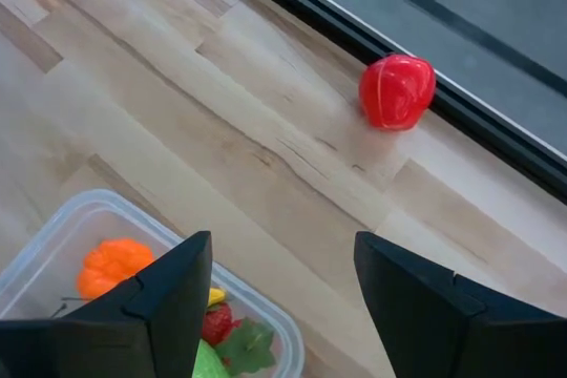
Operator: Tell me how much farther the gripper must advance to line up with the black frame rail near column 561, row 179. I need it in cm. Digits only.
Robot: 16.7
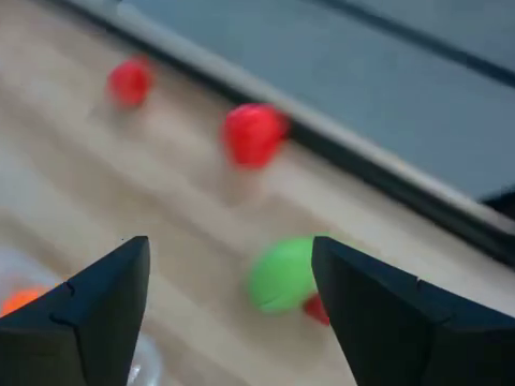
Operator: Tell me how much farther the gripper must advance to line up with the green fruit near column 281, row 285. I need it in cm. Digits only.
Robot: 13.9
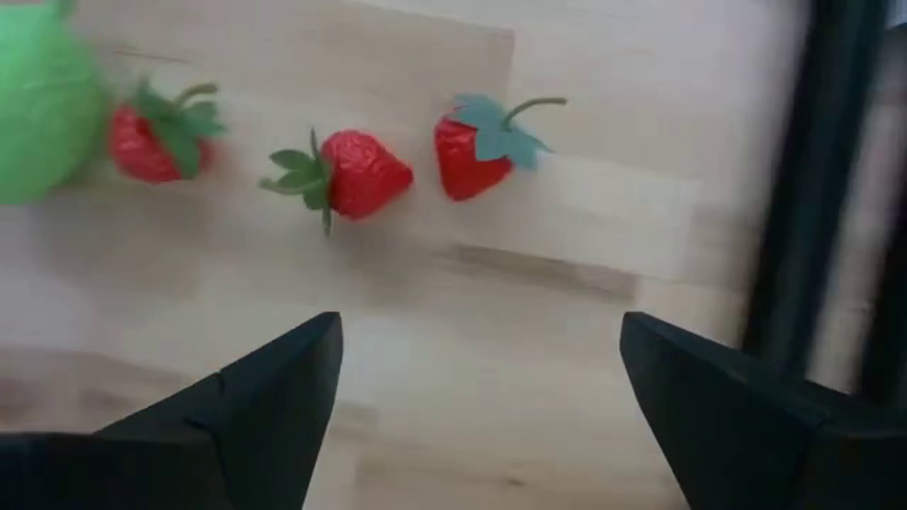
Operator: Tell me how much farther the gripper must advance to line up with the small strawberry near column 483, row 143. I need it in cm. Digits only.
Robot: 6.5
